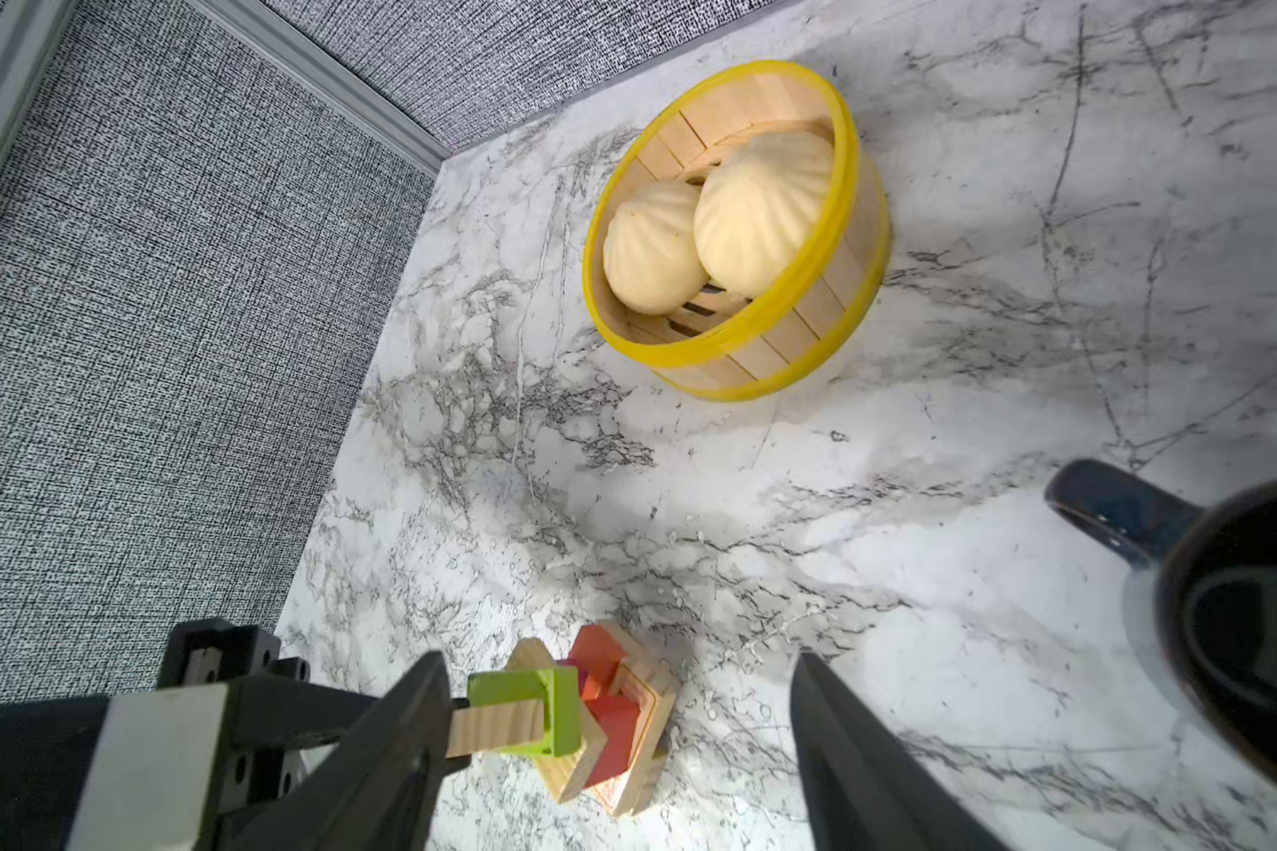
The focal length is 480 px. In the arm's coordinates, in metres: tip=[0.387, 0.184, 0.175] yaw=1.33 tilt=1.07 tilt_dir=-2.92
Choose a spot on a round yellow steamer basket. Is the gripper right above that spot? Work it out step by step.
Round yellow steamer basket: pixel (733, 347)
Spot straight below the gripper: (849, 660)
Error right in the picture ≈ -0.011 m
Error up in the picture ≈ 0.126 m
Picture right, in the arm's axes = (cos(yaw), sin(yaw)) = (cos(1.33), sin(1.33)) = (0.238, 0.971)
Picture up, in the arm's axes = (-sin(yaw), cos(yaw)) = (-0.971, 0.238)
Move = error right · picture right + error up · picture up = -0.011 · (0.238, 0.971) + 0.126 · (-0.971, 0.238) = (-0.125, 0.019) m
Target = tip + move = (0.387, 0.184) + (-0.125, 0.019) = (0.262, 0.203) m
Distance to move = √((-0.125)² + 0.019²) = 0.126 m
Lined up (within 0.02 m)? 0.126 ≥ 0.02, so no
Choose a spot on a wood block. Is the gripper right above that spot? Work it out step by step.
Wood block: pixel (501, 725)
Spot straight below the gripper: (849, 660)
Error right in the picture ≈ -0.107 m
Error up in the picture ≈ -0.020 m
Picture right, in the arm's axes = (cos(yaw), sin(yaw)) = (cos(1.33), sin(1.33)) = (0.238, 0.971)
Picture up, in the arm's axes = (-sin(yaw), cos(yaw)) = (-0.971, 0.238)
Move = error right · picture right + error up · picture up = -0.107 · (0.238, 0.971) + (-0.020) · (-0.971, 0.238) = (-0.006, -0.109) m
Target = tip + move = (0.387, 0.184) + (-0.006, -0.109) = (0.381, 0.075) m
Distance to move = √((-0.006)² + (-0.109)²) = 0.109 m
Lined up (within 0.02 m)? 0.109 ≥ 0.02, so no
